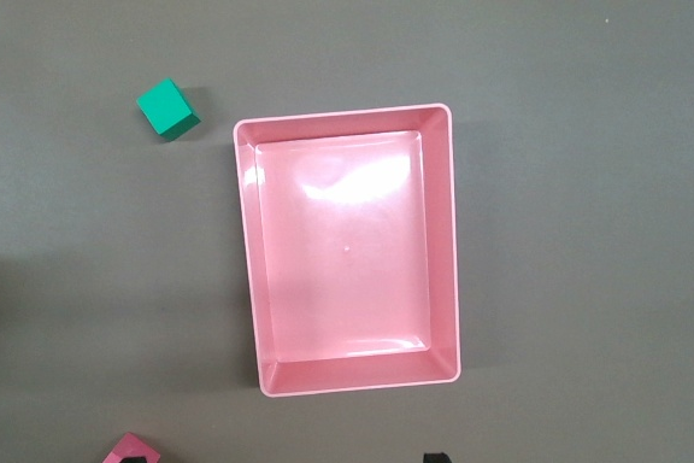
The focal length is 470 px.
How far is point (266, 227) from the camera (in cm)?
62.5
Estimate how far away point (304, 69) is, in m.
0.59
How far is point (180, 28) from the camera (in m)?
0.58
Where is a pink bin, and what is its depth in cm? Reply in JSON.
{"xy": [448, 241], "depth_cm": 54.5}
